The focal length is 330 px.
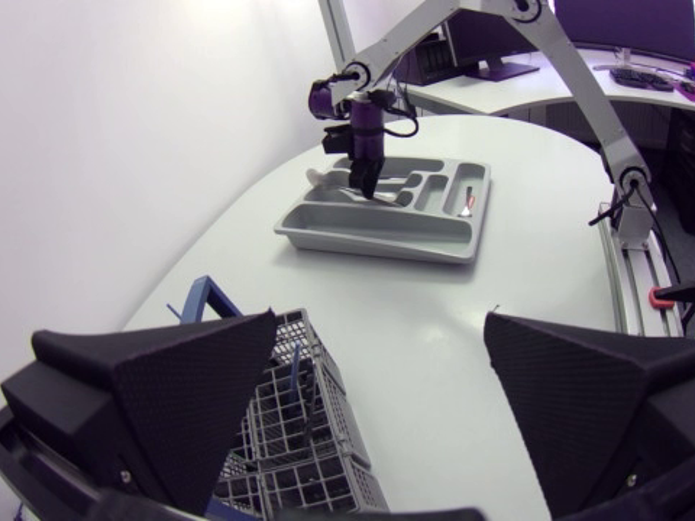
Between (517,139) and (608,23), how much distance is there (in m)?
1.176

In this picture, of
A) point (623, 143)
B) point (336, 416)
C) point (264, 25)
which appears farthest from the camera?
point (264, 25)

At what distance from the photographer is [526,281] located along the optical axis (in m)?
0.419

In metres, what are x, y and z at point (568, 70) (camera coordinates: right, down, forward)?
(0.263, -0.228, 0.280)

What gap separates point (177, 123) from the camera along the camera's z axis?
69.7 centimetres

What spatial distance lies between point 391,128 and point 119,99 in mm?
798

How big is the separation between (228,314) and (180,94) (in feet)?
2.220

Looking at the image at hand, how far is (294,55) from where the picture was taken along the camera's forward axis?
39.96 inches

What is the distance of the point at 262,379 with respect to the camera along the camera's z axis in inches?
11.71

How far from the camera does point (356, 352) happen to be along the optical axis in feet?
1.395

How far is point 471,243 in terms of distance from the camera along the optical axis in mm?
462

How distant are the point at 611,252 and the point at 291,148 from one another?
1019 mm

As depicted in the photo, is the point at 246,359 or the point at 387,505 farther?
the point at 387,505

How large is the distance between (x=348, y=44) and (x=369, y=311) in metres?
0.850

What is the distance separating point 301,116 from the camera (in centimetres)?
112.3

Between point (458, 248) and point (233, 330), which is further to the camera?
point (458, 248)

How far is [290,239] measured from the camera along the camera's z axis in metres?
0.605

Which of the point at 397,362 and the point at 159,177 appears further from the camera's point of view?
the point at 159,177

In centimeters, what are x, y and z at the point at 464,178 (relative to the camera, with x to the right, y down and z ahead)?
(24.2, -17.0, 63.8)

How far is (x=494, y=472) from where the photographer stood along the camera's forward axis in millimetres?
259

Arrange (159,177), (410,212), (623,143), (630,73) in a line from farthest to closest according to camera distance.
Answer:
(630,73)
(159,177)
(410,212)
(623,143)

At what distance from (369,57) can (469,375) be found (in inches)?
17.91

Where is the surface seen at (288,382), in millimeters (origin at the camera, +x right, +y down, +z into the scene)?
(-55, 111, 281)
